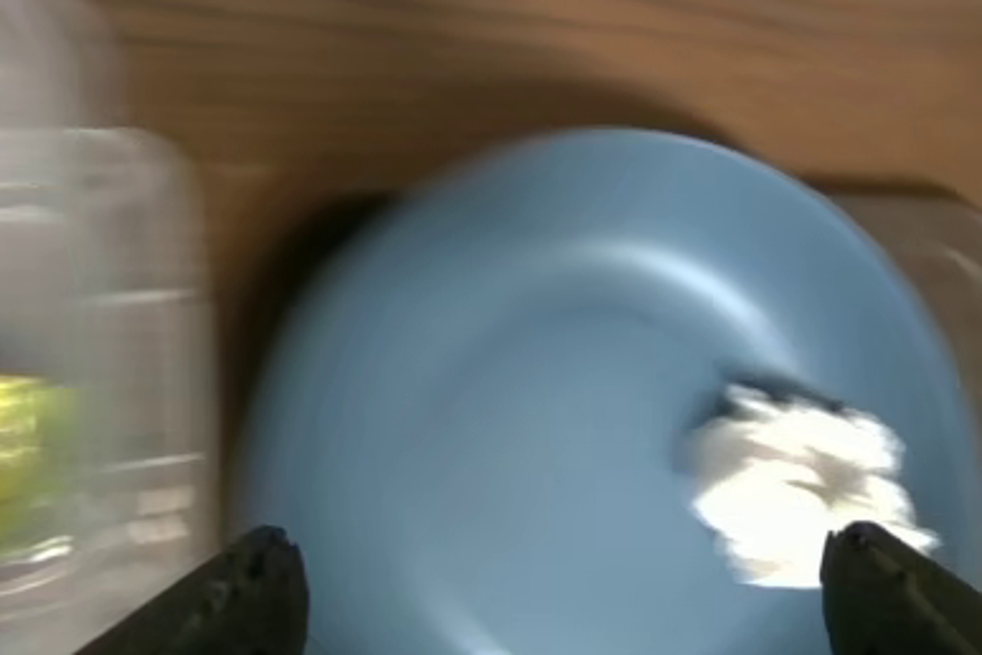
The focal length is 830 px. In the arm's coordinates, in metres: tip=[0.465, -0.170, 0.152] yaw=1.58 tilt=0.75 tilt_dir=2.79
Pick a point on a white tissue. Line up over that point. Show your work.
White tissue: pixel (795, 455)
Spot straight below the gripper: (385, 510)
Offset right in the picture ≈ 0.120 m
Offset up in the picture ≈ 0.017 m
Picture right, in the arm's axes = (cos(yaw), sin(yaw)) = (cos(1.58), sin(1.58)) = (-0.009, 1.000)
Picture up, in the arm's axes = (-sin(yaw), cos(yaw)) = (-1.000, -0.009)
Move = offset right · picture right + offset up · picture up = 0.120 · (-0.009, 1.000) + 0.017 · (-1.000, -0.009) = (-0.018, 0.120) m
Goal = tip + move = (0.465, -0.170) + (-0.018, 0.120) = (0.447, -0.050) m
Length of the move = √((-0.018)² + 0.120²) = 0.121 m
Lined up before the move (within 0.02 m)? 0.121 ≥ 0.02, so no
